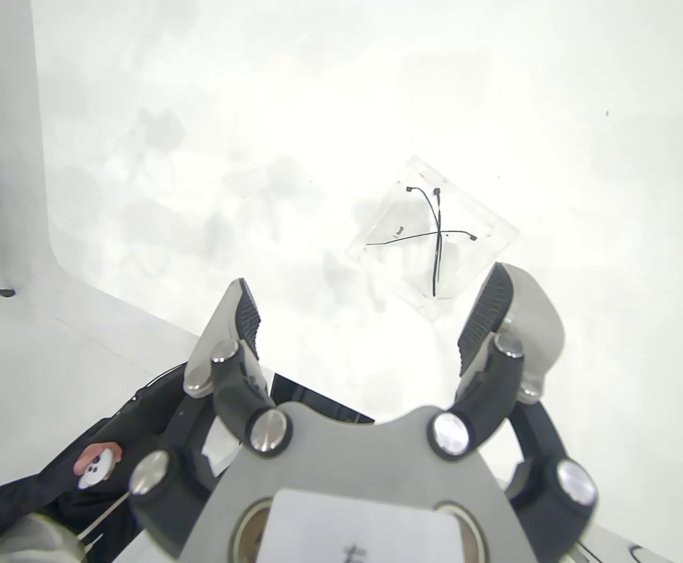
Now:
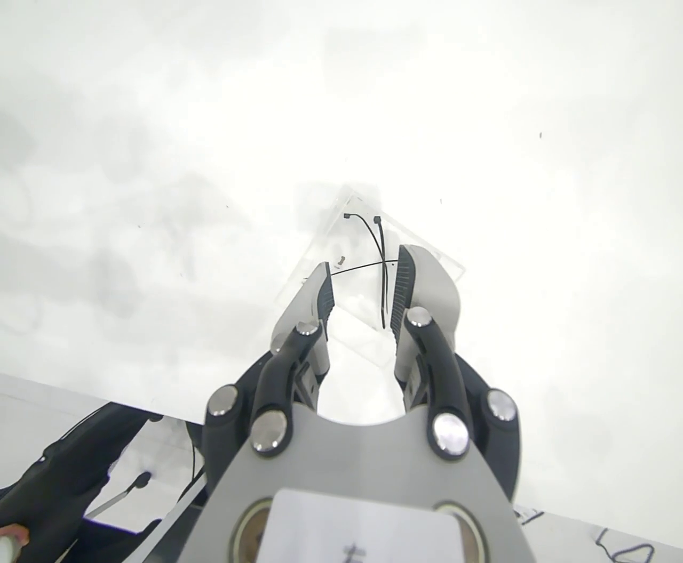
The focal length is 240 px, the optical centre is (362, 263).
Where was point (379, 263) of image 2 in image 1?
[434, 233]
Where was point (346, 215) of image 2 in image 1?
[408, 188]
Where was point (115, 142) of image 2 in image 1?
[236, 131]
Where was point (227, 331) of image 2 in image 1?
[296, 287]
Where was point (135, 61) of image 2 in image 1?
[257, 69]
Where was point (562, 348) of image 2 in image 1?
[627, 334]
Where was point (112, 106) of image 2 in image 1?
[237, 104]
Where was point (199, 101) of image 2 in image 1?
[299, 97]
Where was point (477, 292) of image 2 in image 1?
[531, 267]
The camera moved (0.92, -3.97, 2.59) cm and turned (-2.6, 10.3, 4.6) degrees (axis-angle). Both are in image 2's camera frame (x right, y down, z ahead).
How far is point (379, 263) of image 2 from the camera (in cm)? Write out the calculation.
Same point in image 1: (434, 233)
Lens distortion: small
Without the rotation = (434, 233) rotated by (2.6, -10.3, -4.6) degrees = (386, 219)
Parallax in y = 219 - 263 = -44 px
Pixels from centre = 219 - 263 = -44 px
Depth = (focal length × move down - pixels from centre × move ahead) / parallax = (240 × (-3.97) - (-44) × 2.59) / (-44) = (-952.8 - (-113.96)) / (-44) = -838.84 / (-44) = 19.1 cm
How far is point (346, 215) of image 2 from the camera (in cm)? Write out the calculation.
Same point in image 1: (408, 188)
Lens distortion: small
Without the rotation = (408, 188) rotated by (2.6, -10.3, -4.6) degrees = (358, 175)
Parallax in y = 175 - 215 = -40 px
Pixels from centre = 175 - 263 = -88 px
Depth = (focal length × move down - pixels from centre × move ahead) / parallax = (240 × (-3.97) - (-88) × 2.59) / (-40) = (-952.8 - (-227.92)) / (-40) = -724.88 / (-40) = 18.1 cm
